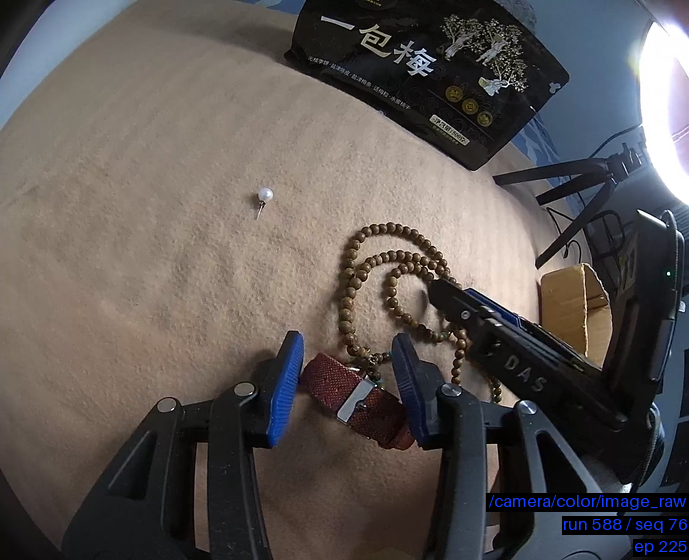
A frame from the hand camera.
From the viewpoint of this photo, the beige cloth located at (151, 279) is 111 mm away.
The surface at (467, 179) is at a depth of 245 mm.
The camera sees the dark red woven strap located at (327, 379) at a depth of 111 mm.
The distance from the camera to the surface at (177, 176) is 129 mm.
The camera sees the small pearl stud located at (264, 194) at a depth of 144 mm.
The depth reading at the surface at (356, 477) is 123 mm.
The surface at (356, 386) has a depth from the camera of 107 mm.
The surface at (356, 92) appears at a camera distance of 213 mm.
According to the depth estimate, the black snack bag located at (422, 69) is 181 mm from the camera.
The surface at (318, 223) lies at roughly 159 mm from the camera.
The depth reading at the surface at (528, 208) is 301 mm.
